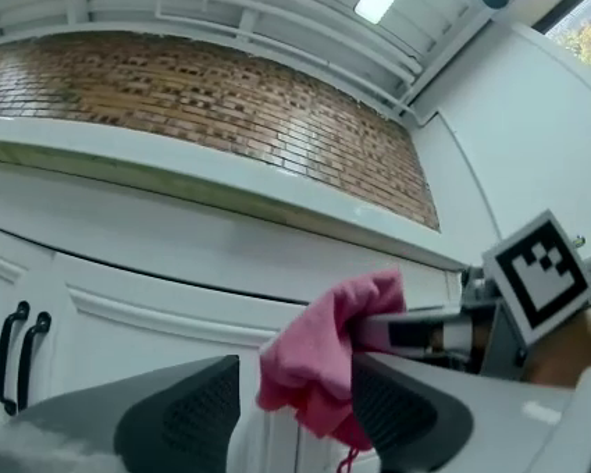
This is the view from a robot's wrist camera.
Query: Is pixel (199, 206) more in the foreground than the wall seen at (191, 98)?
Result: yep
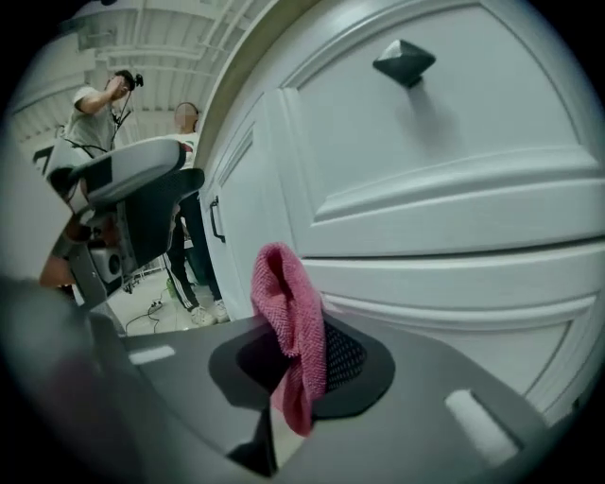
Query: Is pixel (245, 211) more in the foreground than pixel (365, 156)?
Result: nope
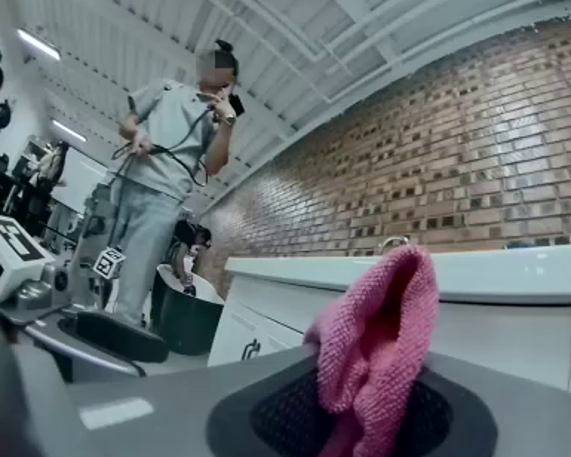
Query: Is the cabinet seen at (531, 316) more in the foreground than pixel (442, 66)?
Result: yep
